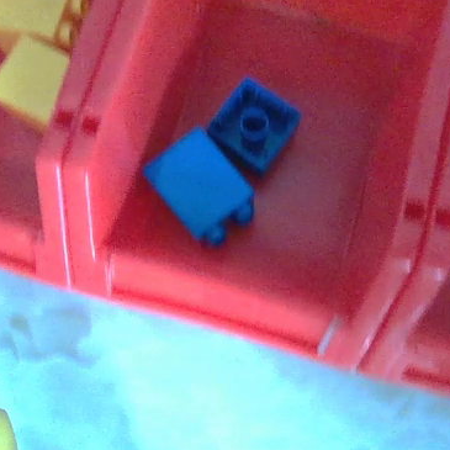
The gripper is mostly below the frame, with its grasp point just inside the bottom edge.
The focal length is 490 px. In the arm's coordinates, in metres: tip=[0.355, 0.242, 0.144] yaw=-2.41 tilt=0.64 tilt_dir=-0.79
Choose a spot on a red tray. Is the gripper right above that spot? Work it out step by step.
Red tray: at (226, 301)
Spot straight below the gripper: (260, 381)
Error right in the picture ≈ -0.012 m
Error up in the picture ≈ 0.034 m
Picture right, in the arm's axes = (cos(yaw), sin(yaw)) = (cos(-2.41), sin(-2.41)) = (-0.744, -0.668)
Picture up, in the arm's axes = (-sin(yaw), cos(yaw)) = (0.668, -0.744)
Move = error right × picture right + error up × picture up = -0.012 × (-0.744, -0.668) + 0.034 × (0.668, -0.744) = (0.032, -0.017) m
Target = tip + move = (0.355, 0.242) + (0.032, -0.017) = (0.387, 0.225) m
Length of the move = √(0.032² + (-0.017)²) = 0.036 m
Lined up (within 0.02 m)? 0.036 ≥ 0.02, so no
